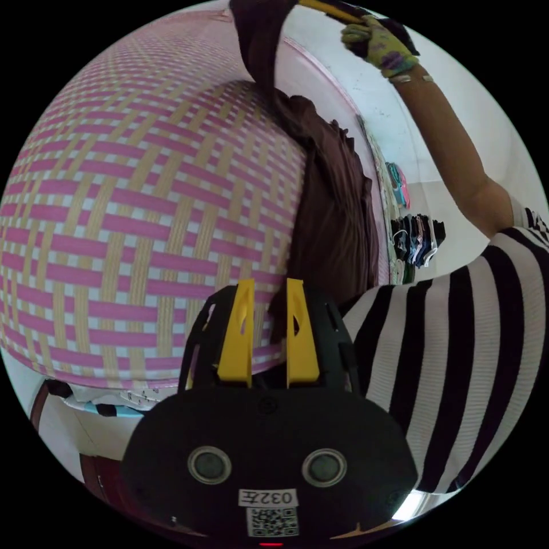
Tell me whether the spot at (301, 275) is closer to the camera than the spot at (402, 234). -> yes
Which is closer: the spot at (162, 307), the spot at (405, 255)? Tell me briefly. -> That would be the spot at (162, 307).
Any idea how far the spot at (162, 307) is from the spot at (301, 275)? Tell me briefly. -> My estimate is 230 mm.
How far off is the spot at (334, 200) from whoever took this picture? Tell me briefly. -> Close to 372 mm.
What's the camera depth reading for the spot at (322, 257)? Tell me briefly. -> Roughly 339 mm from the viewpoint.
